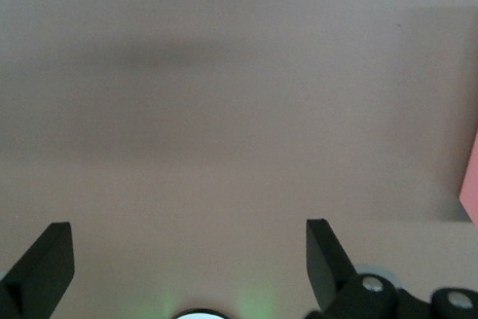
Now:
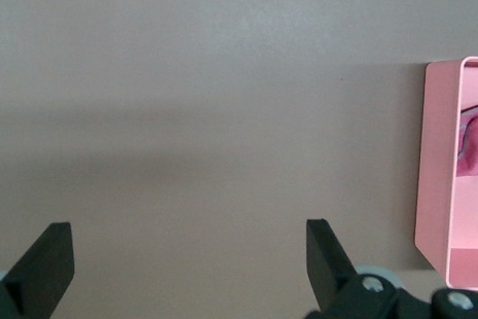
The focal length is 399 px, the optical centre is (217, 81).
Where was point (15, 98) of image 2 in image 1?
[28, 48]
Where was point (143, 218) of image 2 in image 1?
[172, 167]
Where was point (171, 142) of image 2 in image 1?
[197, 94]
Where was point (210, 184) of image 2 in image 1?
[240, 136]
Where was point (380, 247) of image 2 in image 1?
[421, 199]
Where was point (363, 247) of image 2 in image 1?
[402, 199]
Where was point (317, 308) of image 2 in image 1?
on the gripper
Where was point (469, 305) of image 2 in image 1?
on the gripper
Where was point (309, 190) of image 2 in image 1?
[349, 144]
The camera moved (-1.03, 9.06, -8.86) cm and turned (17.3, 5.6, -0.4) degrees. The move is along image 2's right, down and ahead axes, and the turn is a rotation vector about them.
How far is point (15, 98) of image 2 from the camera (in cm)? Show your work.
In image 1: (28, 48)
Lens distortion: small
Without the rotation = (28, 48) rotated by (-17.3, -5.6, 0.4) degrees = (-27, 170)
Parallax in y = 170 - 98 = 72 px
Pixels from centre = 170 - 81 = 89 px
Depth = (focal length * move down - pixels from centre * move ahead) / parallax = (399 * 9.06 - 89 * (-8.86)) / 72 = (3614.94 - (-788.54)) / 72 = 4403.48 / 72 = 61.2 cm
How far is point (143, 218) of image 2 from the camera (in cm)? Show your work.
In image 1: (172, 167)
Lens distortion: small
Without the rotation = (172, 167) rotated by (-17.3, -5.6, 0.4) degrees = (122, 309)
Parallax in y = 309 - 218 = 91 px
Pixels from centre = 309 - 81 = 228 px
Depth = (focal length * move down - pixels from centre * move ahead) / parallax = (399 * 9.06 - 228 * (-8.86)) / 91 = (3614.94 - (-2020.08)) / 91 = 5635.02 / 91 = 61.9 cm
